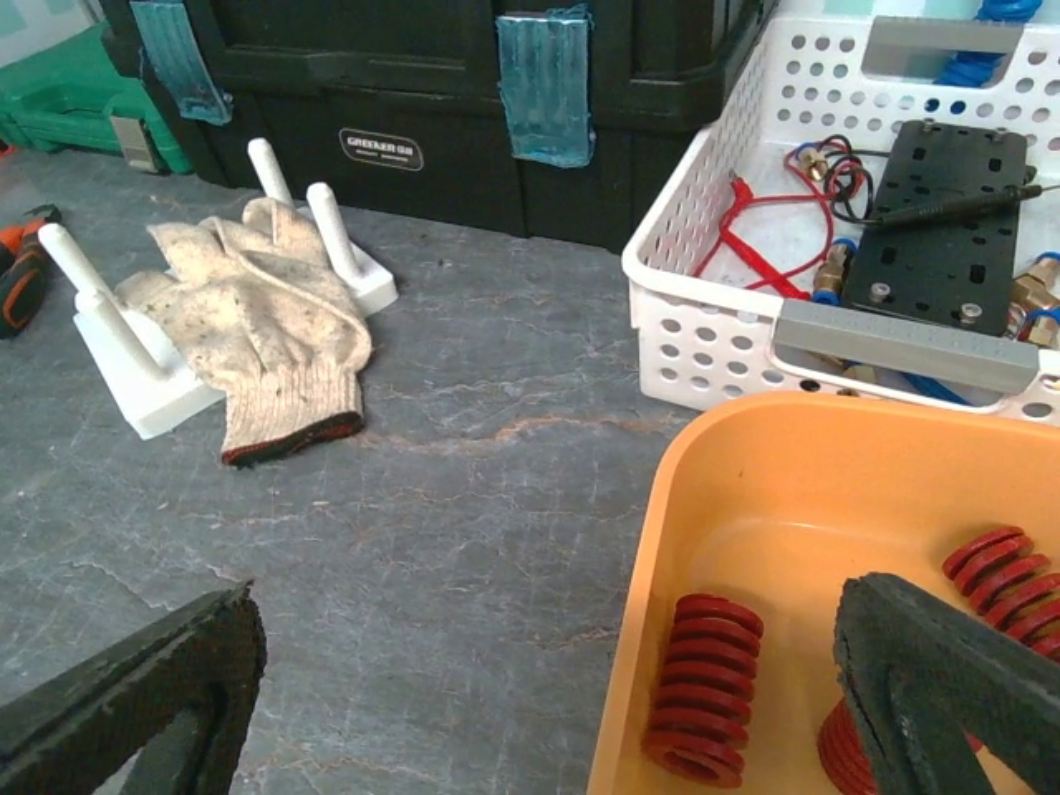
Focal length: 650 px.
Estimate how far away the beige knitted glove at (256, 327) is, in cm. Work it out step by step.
Actual size ≈ 9.0 cm
Edge pixels: (188, 363), (342, 282)
Size in pixels = √((342 − 188)² + (363 − 282)²) = 174 px
Depth = focal length × actual size / size in pixels = 650 × 9.0 / 174 = 33.6 cm
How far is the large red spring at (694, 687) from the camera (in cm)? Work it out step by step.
Actual size ≈ 2.9 cm
Edge pixels: (660, 682), (753, 697)
Size in pixels = √((753 − 660)² + (697 − 682)²) = 94 px
Depth = focal length × actual size / size in pixels = 650 × 2.9 / 94 = 20.1 cm
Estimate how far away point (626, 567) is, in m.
0.254
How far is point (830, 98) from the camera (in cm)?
42.6
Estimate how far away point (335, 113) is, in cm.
38.7
